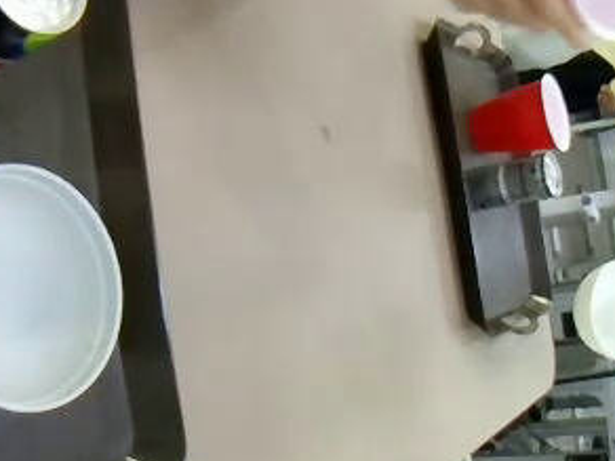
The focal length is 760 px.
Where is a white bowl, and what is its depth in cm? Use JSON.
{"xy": [13, 272], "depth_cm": 37.3}
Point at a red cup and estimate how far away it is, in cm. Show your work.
Position in the image: (523, 121)
Edge pixels: (516, 89), (521, 152)
Size in the image = sqrt((521 - 516)^2 + (152 - 89)^2) = 63 px
Real size: about 8.3 cm
Depth = focal length * real size / size in the image = 760 * 8.3 / 63 = 100.1 cm
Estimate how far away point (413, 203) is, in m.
0.857
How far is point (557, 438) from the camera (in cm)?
273.6
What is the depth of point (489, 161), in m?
1.003
